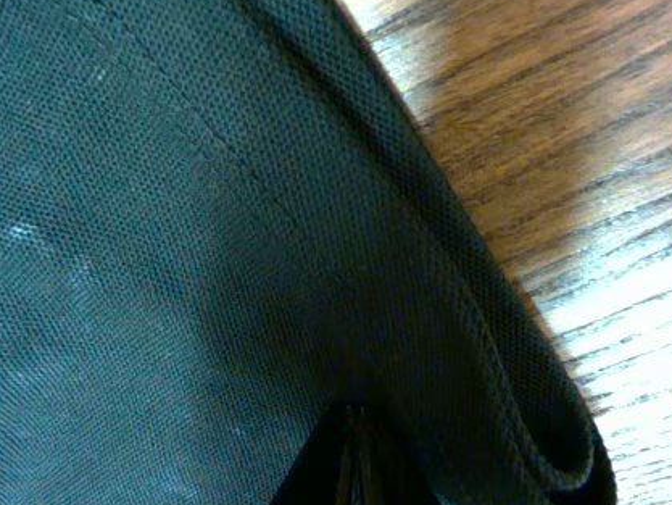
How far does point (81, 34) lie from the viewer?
7.1 cm

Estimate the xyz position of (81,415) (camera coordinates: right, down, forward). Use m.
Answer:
(-0.050, 0.032, 0.105)

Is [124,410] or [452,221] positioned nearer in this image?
[452,221]

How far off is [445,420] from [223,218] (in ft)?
0.16

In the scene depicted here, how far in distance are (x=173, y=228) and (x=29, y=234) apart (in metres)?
0.03

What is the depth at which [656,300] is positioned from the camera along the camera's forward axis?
0.08 meters

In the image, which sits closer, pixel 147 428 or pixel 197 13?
pixel 197 13

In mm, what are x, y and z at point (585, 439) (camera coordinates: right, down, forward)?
(42, 31, 86)

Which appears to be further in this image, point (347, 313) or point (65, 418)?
point (65, 418)

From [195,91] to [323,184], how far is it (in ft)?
0.07

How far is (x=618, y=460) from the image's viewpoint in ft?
0.30

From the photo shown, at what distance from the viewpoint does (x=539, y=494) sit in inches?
3.28

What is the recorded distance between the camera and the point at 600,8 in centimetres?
6.1

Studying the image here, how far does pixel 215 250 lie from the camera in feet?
0.27

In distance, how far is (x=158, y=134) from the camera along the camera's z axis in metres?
0.08

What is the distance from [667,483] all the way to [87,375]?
0.352 ft

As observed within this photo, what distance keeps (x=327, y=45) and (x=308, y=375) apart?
0.05 m

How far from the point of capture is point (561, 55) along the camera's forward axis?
2.54 inches

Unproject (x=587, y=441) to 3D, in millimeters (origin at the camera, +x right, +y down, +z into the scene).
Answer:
(42, 31, 86)

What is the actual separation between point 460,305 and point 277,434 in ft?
0.14

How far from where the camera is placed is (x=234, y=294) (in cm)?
8.6
